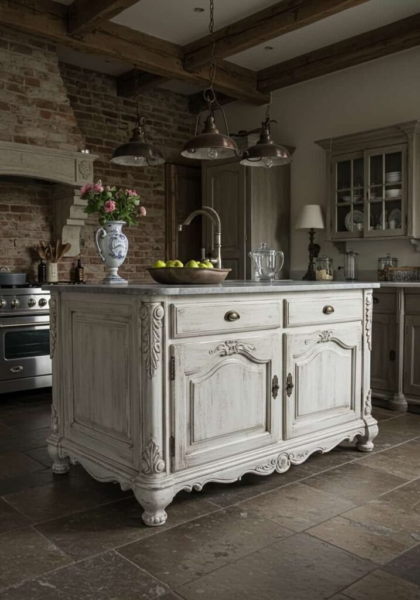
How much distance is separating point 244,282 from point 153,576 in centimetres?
170

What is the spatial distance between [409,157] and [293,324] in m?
2.55

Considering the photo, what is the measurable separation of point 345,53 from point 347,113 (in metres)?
0.57

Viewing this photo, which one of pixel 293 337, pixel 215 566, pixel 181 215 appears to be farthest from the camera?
pixel 181 215

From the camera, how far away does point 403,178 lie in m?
4.68

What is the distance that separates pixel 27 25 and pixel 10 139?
923 millimetres

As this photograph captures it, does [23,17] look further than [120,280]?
Yes

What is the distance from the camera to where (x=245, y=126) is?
647cm

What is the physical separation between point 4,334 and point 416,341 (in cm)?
318

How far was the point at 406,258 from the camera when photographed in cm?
498

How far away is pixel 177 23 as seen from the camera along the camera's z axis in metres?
4.86

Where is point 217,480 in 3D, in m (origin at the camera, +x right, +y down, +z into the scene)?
(0.03, 0.78, 2.47)

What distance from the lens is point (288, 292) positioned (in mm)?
2762

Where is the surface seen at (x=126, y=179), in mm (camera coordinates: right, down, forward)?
(-920, -1338, 6305)

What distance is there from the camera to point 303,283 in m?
3.07

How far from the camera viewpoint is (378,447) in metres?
3.31

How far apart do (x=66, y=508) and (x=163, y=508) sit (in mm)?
461

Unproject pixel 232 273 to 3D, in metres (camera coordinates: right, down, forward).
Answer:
(0.24, -0.28, 6.00)

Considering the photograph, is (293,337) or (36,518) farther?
(293,337)

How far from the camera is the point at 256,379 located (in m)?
2.65

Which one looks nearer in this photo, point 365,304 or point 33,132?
point 365,304

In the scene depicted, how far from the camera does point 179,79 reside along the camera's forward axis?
5508 millimetres

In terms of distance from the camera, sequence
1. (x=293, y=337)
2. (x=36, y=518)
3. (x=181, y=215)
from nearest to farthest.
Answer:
(x=36, y=518) < (x=293, y=337) < (x=181, y=215)
